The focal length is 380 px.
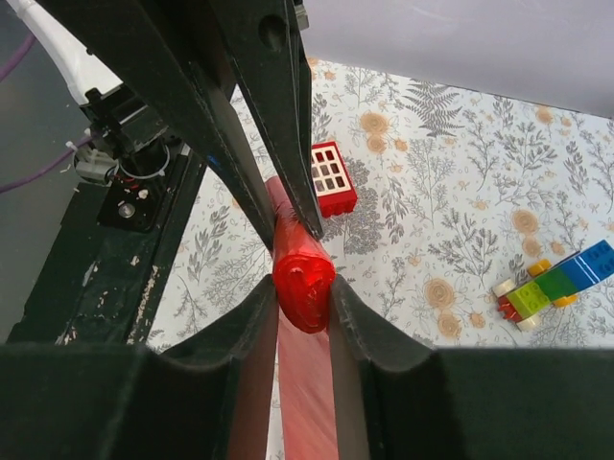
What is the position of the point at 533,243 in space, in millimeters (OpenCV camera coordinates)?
(317, 14, 524)

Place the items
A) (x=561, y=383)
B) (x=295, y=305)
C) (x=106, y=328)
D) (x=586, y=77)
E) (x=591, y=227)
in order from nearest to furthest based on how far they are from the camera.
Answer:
(x=561, y=383) < (x=295, y=305) < (x=106, y=328) < (x=591, y=227) < (x=586, y=77)

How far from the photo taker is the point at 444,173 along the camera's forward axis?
56.0cm

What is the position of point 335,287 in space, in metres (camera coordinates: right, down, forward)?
(0.010, 0.018, 0.129)

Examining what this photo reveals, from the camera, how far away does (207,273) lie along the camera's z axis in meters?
0.46

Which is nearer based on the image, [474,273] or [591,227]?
[474,273]

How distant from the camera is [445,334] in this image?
0.46 meters

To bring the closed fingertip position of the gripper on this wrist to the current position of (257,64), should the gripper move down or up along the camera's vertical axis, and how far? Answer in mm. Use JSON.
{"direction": "up", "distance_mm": 68}

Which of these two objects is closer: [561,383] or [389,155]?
[561,383]

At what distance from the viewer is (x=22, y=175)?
492 millimetres

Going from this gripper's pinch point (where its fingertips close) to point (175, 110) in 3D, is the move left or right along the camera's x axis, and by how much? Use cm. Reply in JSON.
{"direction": "left", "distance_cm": 3.9}

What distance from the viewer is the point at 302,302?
12.8 centimetres

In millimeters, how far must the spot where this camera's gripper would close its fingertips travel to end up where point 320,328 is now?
23

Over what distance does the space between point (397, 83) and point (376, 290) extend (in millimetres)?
368

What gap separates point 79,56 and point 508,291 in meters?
0.54

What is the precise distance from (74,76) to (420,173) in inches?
17.45

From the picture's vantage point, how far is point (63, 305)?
429mm

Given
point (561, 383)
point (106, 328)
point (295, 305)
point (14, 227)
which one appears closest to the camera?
point (561, 383)

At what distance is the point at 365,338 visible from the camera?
0.09 meters

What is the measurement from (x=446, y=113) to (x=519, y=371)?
2.139 feet

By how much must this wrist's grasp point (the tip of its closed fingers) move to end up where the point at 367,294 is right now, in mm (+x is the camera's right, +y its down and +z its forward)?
(77, 56, 319)

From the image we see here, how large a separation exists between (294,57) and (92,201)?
46.3 cm

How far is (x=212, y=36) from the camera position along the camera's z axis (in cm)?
13.2

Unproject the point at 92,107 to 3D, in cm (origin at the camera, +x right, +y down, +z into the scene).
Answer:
(-21.3, -12.6, 37.1)

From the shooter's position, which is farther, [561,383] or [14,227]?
[14,227]

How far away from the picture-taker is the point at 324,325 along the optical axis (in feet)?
0.43

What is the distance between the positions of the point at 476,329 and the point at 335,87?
1.380ft
